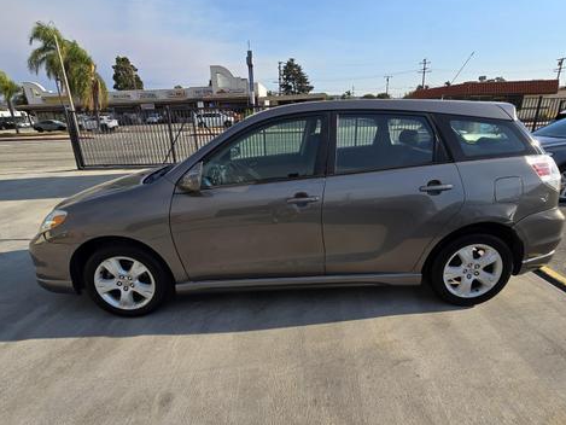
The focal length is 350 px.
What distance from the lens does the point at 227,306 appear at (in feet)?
10.2

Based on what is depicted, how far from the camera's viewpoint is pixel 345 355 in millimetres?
2443

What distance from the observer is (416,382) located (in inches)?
86.1

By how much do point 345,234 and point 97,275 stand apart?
2.10 meters

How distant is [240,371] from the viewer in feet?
7.69

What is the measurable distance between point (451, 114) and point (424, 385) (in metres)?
2.10

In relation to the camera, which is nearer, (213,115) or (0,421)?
(0,421)

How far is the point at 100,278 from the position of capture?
2.96m

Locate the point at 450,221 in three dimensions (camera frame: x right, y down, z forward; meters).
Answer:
(1.34, 0.08, 2.78)

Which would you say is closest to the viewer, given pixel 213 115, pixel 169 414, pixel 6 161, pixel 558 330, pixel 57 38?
pixel 169 414

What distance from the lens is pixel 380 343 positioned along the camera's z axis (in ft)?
8.38

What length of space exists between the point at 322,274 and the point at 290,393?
1024 millimetres

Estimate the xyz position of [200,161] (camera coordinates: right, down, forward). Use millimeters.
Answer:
(-649, -402, 2800)

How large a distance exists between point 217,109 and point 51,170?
589 cm

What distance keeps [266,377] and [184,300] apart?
51.4 inches

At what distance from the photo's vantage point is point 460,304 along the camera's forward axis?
2.98 meters

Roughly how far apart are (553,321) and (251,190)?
2610 mm

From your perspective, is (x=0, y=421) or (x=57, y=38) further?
(x=57, y=38)

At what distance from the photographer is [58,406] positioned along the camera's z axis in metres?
2.12

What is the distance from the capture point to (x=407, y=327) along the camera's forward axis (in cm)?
272

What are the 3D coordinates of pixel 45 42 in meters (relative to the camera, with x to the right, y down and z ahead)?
(-18.70, -13.30, 28.26)

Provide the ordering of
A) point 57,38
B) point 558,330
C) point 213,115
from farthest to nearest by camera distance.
point 57,38 → point 213,115 → point 558,330
